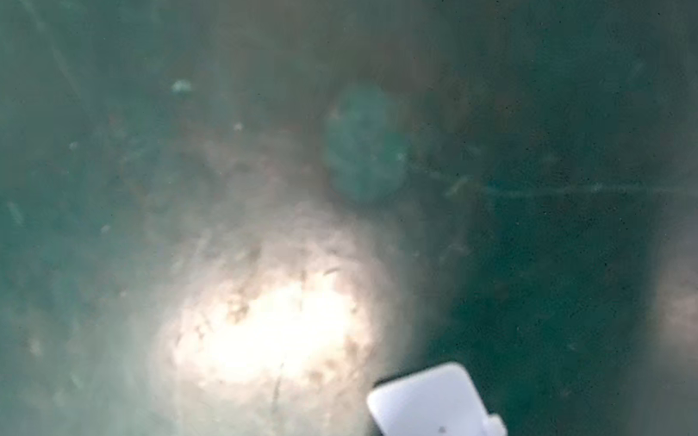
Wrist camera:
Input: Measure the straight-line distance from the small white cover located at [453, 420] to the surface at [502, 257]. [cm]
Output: about 2.8 cm
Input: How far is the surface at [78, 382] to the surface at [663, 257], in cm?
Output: about 10.1 cm
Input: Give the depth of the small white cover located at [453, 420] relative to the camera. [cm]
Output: about 9.3 cm
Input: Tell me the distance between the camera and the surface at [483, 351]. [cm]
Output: about 9.0 cm
